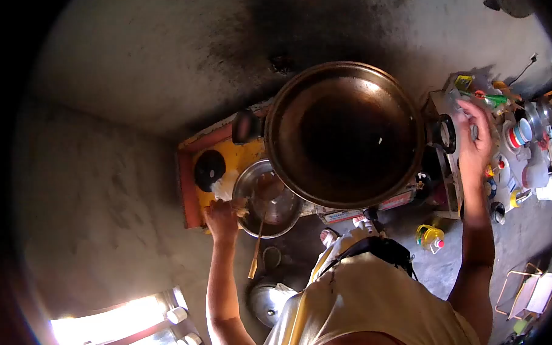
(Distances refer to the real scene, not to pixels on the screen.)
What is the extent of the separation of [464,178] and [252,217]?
25.18 inches

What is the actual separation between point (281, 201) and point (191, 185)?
0.397 m

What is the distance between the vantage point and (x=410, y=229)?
1119 mm

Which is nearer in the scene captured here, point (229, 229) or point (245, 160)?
point (229, 229)

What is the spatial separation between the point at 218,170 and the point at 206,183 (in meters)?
0.091

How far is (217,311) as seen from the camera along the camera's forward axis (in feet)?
1.066

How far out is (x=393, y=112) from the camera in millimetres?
392

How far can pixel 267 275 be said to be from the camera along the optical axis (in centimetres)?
135.7

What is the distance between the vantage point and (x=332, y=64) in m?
0.399

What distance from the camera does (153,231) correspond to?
67.9cm

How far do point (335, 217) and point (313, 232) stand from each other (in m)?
0.944

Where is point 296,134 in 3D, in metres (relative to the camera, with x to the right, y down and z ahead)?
(0.050, -0.095, 0.461)

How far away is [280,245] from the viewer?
1.432 metres

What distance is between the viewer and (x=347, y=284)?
0.915ft

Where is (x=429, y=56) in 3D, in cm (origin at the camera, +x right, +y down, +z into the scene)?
(59.6, -47.7, 44.9)

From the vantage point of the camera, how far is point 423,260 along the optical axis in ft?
3.233

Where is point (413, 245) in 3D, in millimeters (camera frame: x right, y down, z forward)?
(1074, 588, 1110)

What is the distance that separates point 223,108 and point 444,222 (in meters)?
1.772

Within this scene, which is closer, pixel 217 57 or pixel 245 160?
pixel 217 57

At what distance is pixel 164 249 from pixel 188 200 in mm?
288
